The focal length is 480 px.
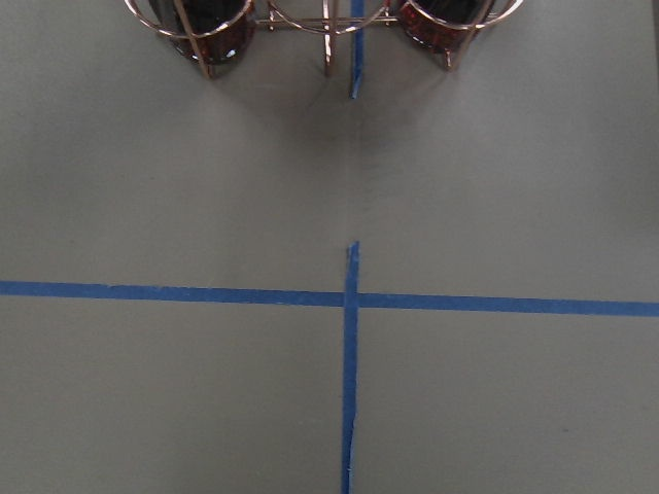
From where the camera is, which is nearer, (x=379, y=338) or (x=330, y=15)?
(x=379, y=338)

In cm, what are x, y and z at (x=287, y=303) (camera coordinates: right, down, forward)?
(-2.9, 3.7, 33.3)

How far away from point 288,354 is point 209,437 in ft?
0.248

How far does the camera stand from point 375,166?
34.7cm

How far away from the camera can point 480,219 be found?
343 millimetres

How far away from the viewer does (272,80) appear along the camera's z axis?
1.163 ft

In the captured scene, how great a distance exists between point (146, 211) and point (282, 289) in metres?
0.112

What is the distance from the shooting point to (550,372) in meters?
0.329

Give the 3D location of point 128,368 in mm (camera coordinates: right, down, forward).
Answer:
(-137, 81, 326)

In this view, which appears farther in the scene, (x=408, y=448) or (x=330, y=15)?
(x=330, y=15)

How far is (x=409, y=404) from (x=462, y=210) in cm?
14.1

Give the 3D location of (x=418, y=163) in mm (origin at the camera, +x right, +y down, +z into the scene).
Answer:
(64, -63, 348)

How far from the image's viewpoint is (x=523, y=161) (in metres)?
0.350

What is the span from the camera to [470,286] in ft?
1.104

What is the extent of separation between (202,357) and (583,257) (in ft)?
0.906

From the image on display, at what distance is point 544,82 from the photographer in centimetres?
35.8

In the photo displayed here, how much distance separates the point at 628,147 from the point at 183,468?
0.388m

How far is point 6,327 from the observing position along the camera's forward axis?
328 mm

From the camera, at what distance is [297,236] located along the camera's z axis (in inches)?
13.37

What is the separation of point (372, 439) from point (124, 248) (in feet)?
0.709
